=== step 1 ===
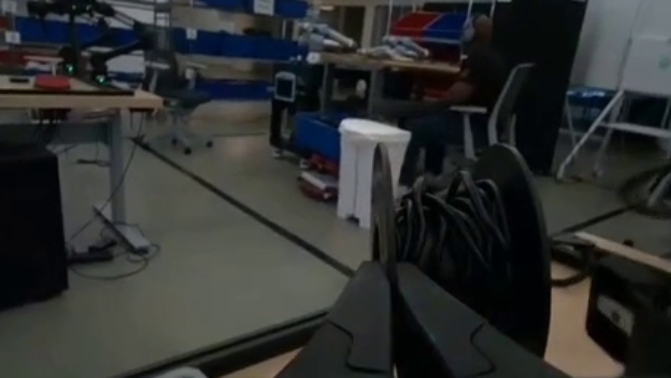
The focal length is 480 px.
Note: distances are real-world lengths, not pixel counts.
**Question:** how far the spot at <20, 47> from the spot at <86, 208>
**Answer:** Somewhere around 1.71 m.

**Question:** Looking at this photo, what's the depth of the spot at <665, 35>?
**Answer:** Estimated at 4.05 m.

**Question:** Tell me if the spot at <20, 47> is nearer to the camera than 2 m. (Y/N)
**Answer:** N.

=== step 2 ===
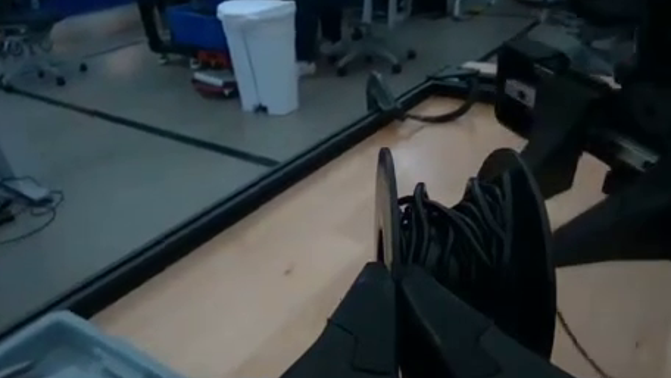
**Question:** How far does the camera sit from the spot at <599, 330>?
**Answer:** Depth: 0.30 m.

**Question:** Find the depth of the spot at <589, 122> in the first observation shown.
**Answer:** Roughly 4.79 m.

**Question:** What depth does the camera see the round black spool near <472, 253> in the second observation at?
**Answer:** Roughly 0.13 m.

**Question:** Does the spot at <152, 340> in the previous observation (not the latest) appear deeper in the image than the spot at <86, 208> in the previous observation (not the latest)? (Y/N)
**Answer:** N.

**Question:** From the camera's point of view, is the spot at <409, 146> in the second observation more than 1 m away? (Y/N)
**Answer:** N.

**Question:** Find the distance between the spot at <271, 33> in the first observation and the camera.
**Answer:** I'd say 5.38 m.

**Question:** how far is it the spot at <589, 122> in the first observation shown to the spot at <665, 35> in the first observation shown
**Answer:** About 1.03 m.

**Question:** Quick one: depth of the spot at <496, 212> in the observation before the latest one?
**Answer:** The depth is 0.13 m.

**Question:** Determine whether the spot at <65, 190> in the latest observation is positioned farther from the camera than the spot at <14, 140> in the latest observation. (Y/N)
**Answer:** N.

